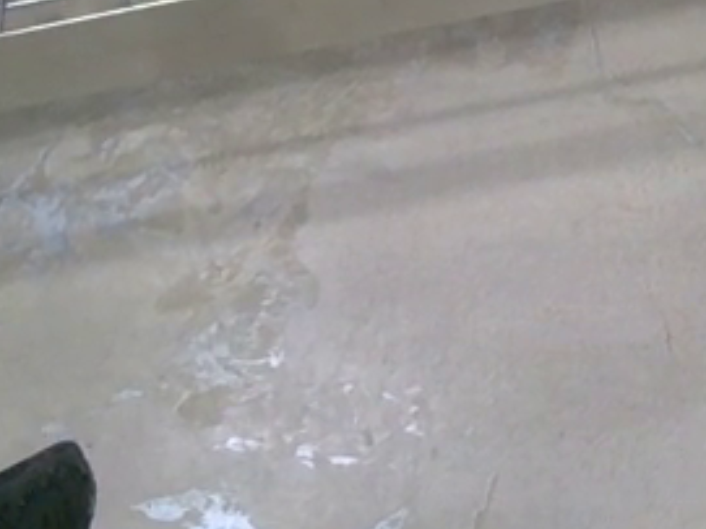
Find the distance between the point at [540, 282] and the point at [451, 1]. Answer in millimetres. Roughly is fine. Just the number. 83
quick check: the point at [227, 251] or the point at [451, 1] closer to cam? point at [451, 1]
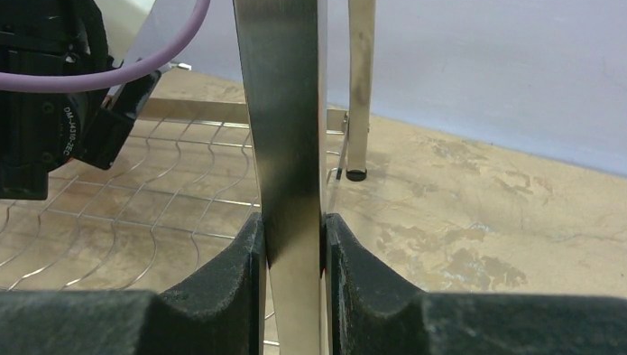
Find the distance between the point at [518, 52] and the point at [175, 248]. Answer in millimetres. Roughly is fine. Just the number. 419
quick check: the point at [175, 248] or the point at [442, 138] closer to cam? point at [175, 248]
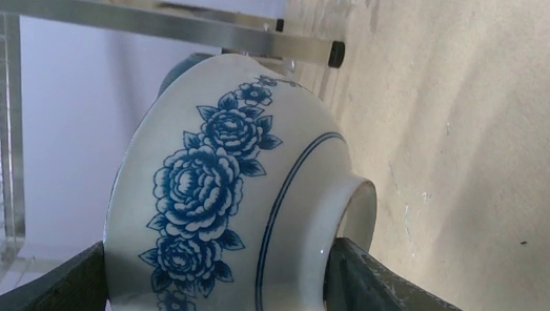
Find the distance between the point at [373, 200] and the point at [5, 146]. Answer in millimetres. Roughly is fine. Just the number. 599
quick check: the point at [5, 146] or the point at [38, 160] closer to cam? point at [5, 146]
